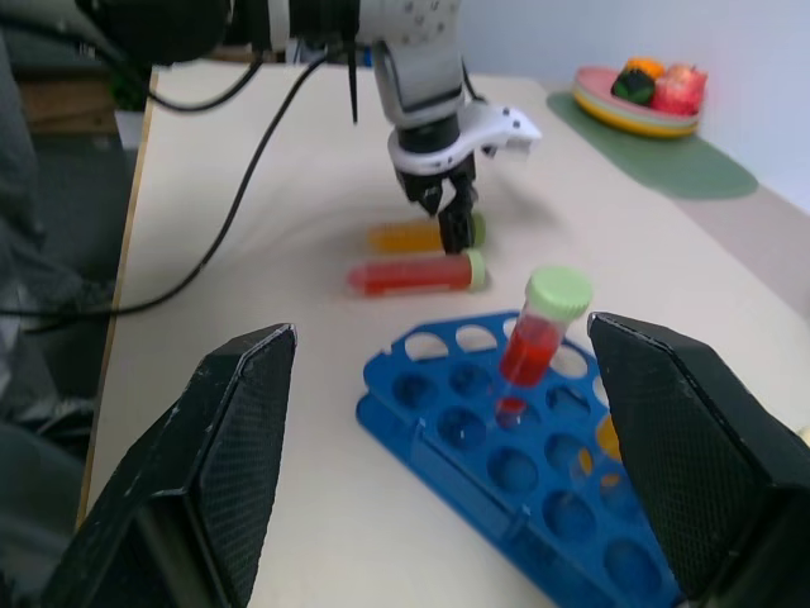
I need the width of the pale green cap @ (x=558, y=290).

1.2 in

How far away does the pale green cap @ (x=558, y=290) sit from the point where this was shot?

10.0 in

